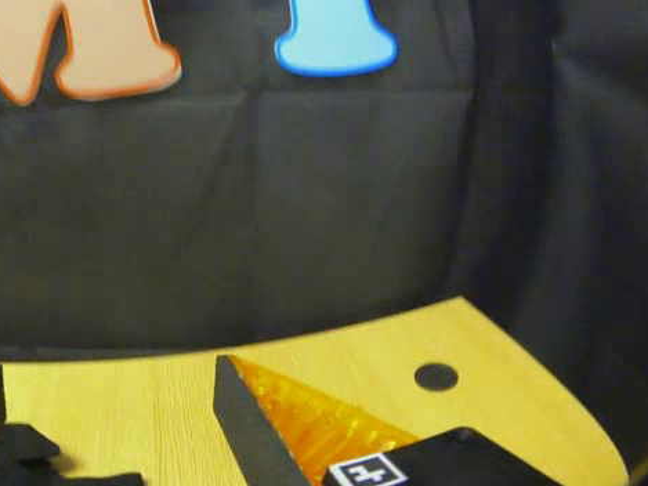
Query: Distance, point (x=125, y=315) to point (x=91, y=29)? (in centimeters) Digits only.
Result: 39.0
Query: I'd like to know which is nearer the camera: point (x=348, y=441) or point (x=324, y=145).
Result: point (x=348, y=441)
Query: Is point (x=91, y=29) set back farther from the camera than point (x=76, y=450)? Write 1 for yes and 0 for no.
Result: 1
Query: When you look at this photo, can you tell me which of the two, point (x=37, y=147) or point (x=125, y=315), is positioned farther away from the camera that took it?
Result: point (x=125, y=315)
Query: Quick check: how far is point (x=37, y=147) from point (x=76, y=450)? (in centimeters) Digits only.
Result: 36.5
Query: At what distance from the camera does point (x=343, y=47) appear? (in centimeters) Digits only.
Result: 51.2
